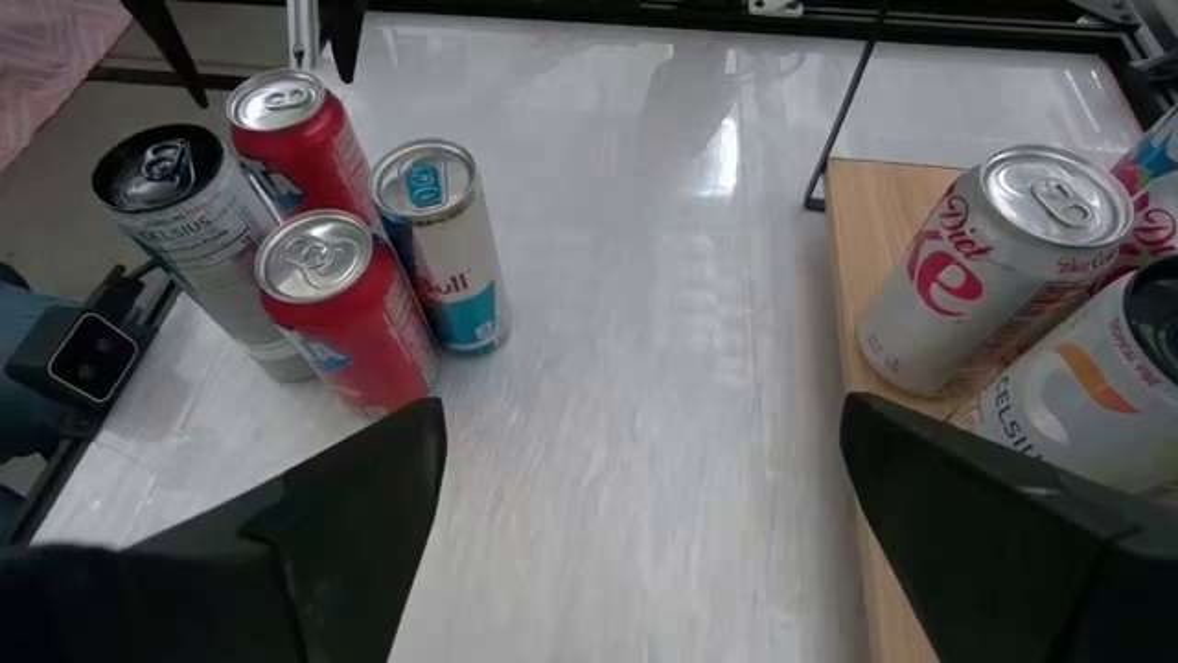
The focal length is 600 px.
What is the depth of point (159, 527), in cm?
32.8
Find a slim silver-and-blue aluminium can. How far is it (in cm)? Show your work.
Pixel: (427, 190)
Opposite edges: (402, 262), (491, 232)
Apparent span = √((491 - 402)² + (262 - 232)²) = 94 px
True span ≈ 4.7 cm
Distance = focal length × true span / apparent span = 600 × 4.7 / 94 = 30.0 cm
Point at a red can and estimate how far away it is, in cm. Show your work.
Pixel: (337, 293)
Opposite edges: (302, 352), (400, 271)
Apparent span = √((400 - 302)² + (352 - 271)²) = 127 px
True span ≈ 6.0 cm
Distance = focal length × true span / apparent span = 600 × 6.0 / 127 = 28.3 cm
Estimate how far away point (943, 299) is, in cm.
25.7
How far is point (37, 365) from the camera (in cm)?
32.0
